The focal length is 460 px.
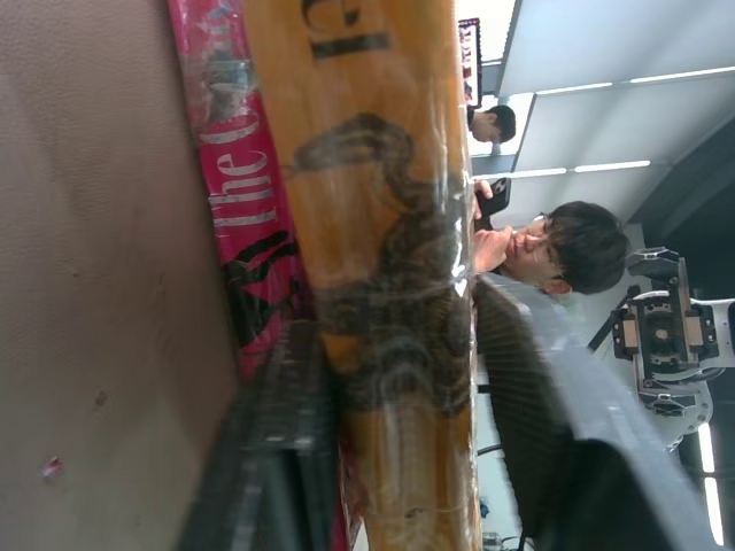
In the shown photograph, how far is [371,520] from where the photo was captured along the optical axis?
84 millimetres

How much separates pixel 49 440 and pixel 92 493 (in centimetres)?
1.4

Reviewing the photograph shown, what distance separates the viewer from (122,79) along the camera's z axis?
0.089m

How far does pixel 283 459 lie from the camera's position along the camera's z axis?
0.058 m

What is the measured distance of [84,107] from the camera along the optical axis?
83 millimetres

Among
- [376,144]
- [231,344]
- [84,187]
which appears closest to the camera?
[376,144]

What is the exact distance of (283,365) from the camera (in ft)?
0.228

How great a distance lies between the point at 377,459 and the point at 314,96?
60 millimetres

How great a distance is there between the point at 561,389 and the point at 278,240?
6.7cm

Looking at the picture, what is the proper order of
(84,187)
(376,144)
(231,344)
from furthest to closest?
1. (231,344)
2. (84,187)
3. (376,144)

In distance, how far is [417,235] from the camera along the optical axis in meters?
0.064

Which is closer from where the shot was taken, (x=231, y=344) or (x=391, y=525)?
(x=391, y=525)

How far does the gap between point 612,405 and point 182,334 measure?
8.4 cm

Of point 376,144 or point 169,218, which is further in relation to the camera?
point 169,218

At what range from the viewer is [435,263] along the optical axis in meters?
0.066

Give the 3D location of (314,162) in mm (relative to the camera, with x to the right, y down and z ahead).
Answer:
(-7, -16, 64)

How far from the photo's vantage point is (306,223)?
6.8 centimetres

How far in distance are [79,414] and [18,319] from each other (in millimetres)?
20

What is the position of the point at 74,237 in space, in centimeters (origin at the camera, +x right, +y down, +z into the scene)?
(-5.3, -0.7, 8.0)

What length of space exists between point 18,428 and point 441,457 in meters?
0.068

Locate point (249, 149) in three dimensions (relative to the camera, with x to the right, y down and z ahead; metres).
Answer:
(-0.026, -0.028, 0.100)

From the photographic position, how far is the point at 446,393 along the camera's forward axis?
73 millimetres

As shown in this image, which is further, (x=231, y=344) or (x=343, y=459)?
(x=231, y=344)
